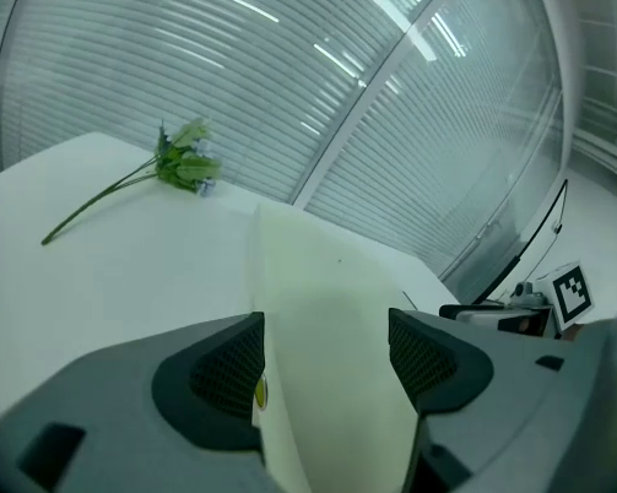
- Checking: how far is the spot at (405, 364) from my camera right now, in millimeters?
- Maybe 74 millimeters.
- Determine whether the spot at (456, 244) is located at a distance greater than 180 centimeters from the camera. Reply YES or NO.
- NO
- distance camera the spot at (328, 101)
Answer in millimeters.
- Around 342 millimeters.
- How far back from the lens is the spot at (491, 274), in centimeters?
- About 125 centimeters.
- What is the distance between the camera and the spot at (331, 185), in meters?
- I'd say 0.50 meters.
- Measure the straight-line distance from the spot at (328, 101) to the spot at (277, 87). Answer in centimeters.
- Around 12 centimeters, point to point.
